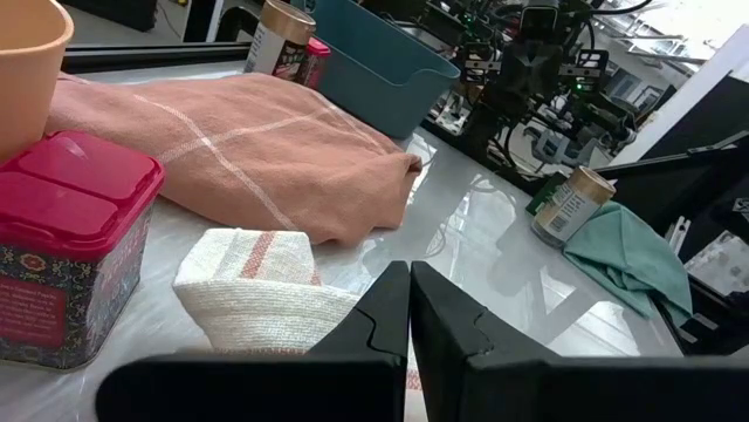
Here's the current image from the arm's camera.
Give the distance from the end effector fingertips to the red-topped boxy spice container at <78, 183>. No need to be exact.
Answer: Approximately 5 in.
